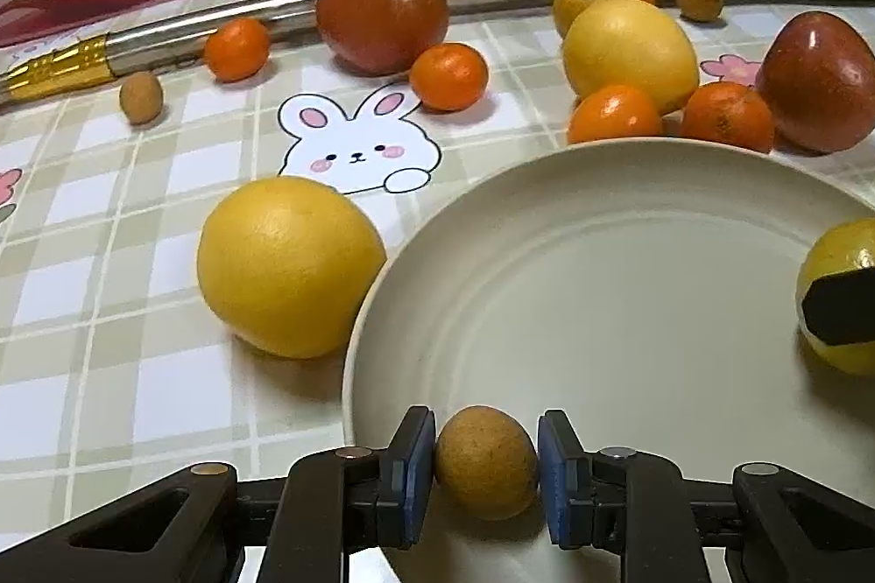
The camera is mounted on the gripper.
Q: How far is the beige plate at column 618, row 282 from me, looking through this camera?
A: The camera sees the beige plate at column 618, row 282 at a depth of 209 mm.
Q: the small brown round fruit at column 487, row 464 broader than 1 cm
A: Yes
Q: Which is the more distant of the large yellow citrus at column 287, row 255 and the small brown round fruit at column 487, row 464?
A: Comparing how far the large yellow citrus at column 287, row 255 and the small brown round fruit at column 487, row 464 are from the camera, the farther is the large yellow citrus.
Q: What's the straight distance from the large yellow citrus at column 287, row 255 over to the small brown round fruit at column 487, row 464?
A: The distance from the large yellow citrus at column 287, row 255 to the small brown round fruit at column 487, row 464 is 78 mm.
